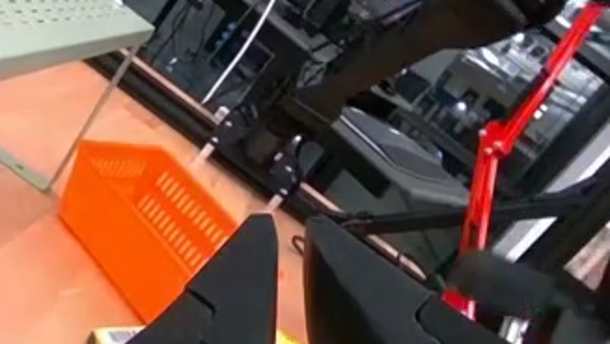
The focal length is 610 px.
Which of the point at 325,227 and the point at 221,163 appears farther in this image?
the point at 221,163

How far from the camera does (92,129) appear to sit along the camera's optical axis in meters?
0.63

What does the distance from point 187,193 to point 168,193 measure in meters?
0.02

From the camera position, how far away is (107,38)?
1.041 feet

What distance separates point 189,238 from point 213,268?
1.420ft

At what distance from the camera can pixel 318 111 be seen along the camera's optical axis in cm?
71.5

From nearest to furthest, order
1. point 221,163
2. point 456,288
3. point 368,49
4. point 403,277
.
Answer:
point 403,277, point 456,288, point 368,49, point 221,163

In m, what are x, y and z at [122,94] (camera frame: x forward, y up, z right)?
(0.803, 0.106, -0.252)

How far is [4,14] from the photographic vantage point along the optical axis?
0.23 metres

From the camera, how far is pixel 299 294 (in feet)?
2.15

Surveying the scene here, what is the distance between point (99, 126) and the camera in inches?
25.43

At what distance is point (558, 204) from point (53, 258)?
663 mm

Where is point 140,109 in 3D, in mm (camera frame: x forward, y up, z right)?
(801, 85, -225)

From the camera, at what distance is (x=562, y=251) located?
2.714 ft

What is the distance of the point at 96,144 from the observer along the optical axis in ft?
1.43

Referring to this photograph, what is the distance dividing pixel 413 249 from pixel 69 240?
55.0 centimetres

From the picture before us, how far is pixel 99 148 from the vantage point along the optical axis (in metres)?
0.44

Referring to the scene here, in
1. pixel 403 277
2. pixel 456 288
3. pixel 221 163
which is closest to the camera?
pixel 403 277

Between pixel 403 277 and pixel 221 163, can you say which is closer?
pixel 403 277

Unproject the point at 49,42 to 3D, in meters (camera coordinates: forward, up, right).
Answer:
(0.242, 0.055, -0.108)

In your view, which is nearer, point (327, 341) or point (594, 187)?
point (327, 341)

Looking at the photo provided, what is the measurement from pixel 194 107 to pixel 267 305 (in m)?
0.85

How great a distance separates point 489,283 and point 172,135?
0.56m
